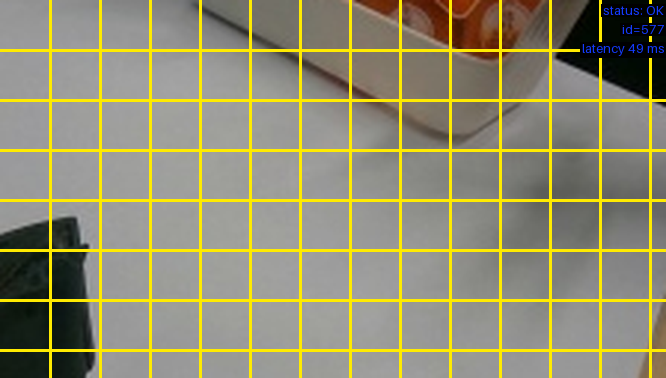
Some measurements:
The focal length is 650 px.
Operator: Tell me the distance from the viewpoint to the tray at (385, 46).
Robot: Roughly 35.2 cm.
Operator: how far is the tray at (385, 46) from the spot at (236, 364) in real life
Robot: Roughly 20.5 cm.
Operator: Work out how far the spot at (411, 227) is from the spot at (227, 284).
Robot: Roughly 9.5 cm.
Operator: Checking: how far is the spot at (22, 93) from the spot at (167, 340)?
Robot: Roughly 16.0 cm.
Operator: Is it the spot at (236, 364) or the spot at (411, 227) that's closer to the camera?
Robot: The spot at (236, 364).
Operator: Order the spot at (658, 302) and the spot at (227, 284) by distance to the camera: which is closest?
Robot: The spot at (227, 284).
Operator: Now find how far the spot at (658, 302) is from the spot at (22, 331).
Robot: Roughly 29.3 cm.
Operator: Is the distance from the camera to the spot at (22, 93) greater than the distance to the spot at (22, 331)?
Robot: Yes.
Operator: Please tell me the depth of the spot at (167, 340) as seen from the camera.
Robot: Roughly 20.9 cm.
